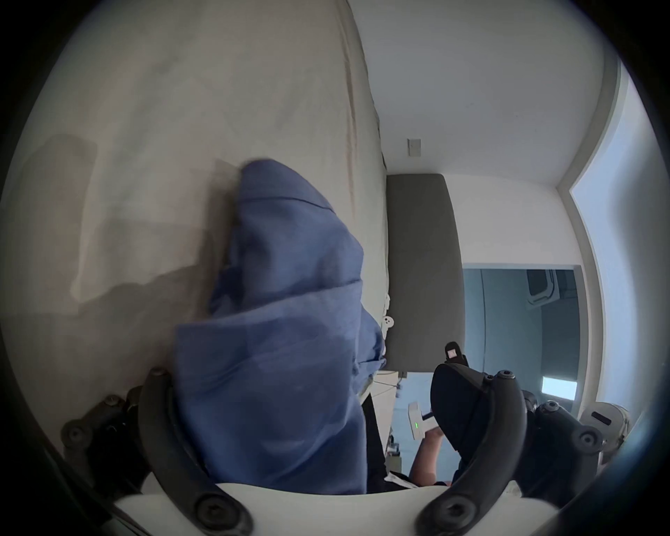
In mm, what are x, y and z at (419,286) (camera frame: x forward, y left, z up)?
(1139, -516, -106)

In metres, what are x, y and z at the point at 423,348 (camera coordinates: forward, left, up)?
(1.018, -0.511, -0.460)

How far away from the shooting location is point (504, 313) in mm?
3255

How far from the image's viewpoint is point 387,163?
1.45m

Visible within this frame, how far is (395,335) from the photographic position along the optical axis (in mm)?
1090

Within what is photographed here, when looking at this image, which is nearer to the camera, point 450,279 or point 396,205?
point 450,279

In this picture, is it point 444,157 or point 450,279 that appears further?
point 444,157

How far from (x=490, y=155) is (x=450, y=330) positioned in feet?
4.54

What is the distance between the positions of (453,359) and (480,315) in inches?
166.35

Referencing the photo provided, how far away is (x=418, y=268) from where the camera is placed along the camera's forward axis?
117.7 cm

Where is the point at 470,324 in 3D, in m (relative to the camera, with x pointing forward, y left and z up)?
(3.449, -2.847, -1.157)

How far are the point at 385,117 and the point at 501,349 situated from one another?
15.298 ft

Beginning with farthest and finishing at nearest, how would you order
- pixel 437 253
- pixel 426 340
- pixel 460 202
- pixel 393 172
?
1. pixel 393 172
2. pixel 460 202
3. pixel 437 253
4. pixel 426 340

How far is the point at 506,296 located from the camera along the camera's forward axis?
334.1 cm

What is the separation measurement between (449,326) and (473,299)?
348.0cm

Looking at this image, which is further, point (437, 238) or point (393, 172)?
point (393, 172)

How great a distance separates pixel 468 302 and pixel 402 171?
11.386 ft

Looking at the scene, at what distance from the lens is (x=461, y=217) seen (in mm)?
1268

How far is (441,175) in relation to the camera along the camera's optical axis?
1.37m

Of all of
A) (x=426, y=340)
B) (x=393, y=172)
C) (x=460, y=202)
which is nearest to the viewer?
(x=426, y=340)

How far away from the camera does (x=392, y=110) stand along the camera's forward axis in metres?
1.00

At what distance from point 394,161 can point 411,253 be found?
79.6 cm

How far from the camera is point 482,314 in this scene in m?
3.43
